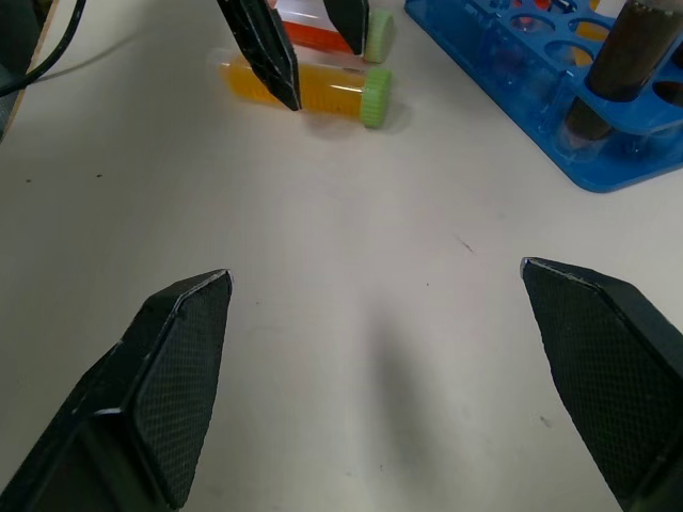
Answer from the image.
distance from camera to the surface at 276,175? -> About 9.1 inches.
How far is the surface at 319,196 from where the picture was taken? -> About 8.8 inches.
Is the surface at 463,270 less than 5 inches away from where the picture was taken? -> No.
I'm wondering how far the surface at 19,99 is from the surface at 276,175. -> About 7.1 inches.
